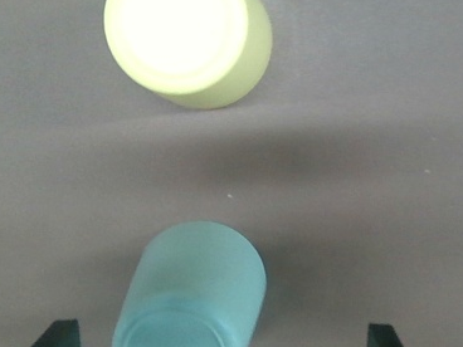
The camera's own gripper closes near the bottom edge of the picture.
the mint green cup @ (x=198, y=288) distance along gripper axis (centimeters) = 5.0
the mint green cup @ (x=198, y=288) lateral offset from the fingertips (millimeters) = 16 left
